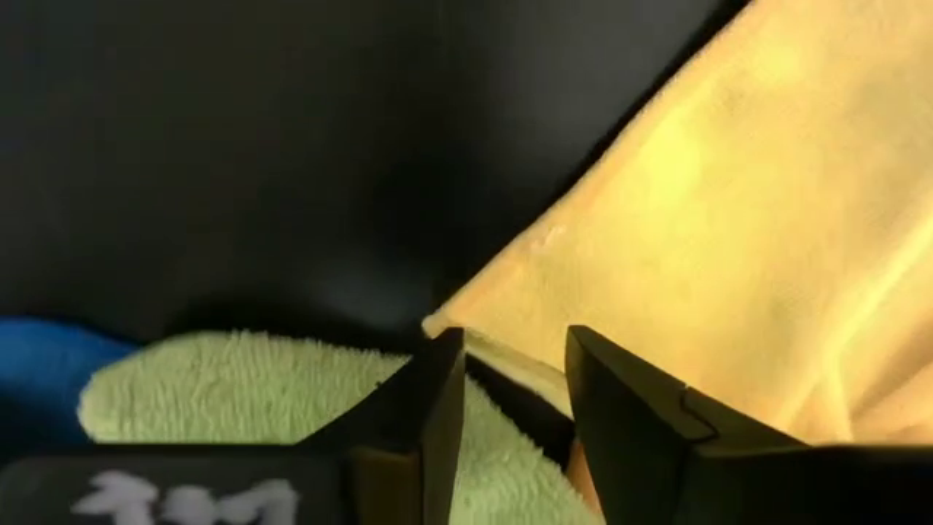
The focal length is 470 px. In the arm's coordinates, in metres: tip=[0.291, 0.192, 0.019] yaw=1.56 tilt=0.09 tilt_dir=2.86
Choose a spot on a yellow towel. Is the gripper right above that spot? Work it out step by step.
Yellow towel: pixel (734, 245)
Going straight down, the gripper lands at: (503, 304)
Gap right in the image ≈ 0.065 m
Gap up in the image ≈ 0.017 m
Image right, in the arm's axes = (cos(yaw), sin(yaw)) = (cos(1.56), sin(1.56)) = (0.011, 1.000)
Image up, in the arm's axes = (-sin(yaw), cos(yaw)) = (-1.000, 0.011)
Move = gap right × image right + gap up × image up = 0.065 × (0.011, 1.000) + 0.017 × (-1.000, 0.011) = (-0.016, 0.065) m
Goal = tip + move = (0.291, 0.192) + (-0.016, 0.065) = (0.275, 0.257) m
Length of the move = √((-0.016)² + 0.065²) = 0.067 m
Lined up (within 0.02 m)? 0.067 ≥ 0.02, so no
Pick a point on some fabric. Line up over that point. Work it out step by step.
Fabric: pixel (53, 352)
Going straight down, the gripper lands at: (503, 304)
Gap right in the image ≈ -0.123 m
Gap up in the image ≈ -0.010 m
Image right, in the arm's axes = (cos(yaw), sin(yaw)) = (cos(1.56), sin(1.56)) = (0.011, 1.000)
Image up, in the arm's axes = (-sin(yaw), cos(yaw)) = (-1.000, 0.011)
Move = gap right × image right + gap up × image up = -0.123 × (0.011, 1.000) + (-0.010) × (-1.000, 0.011) = (0.009, -0.123) m
Goal = tip + move = (0.291, 0.192) + (0.009, -0.123) = (0.300, 0.069) m
Length of the move = √(0.009² + (-0.123)²) = 0.123 m
Already lined up (within 0.02 m)? 0.123 ≥ 0.02, so no
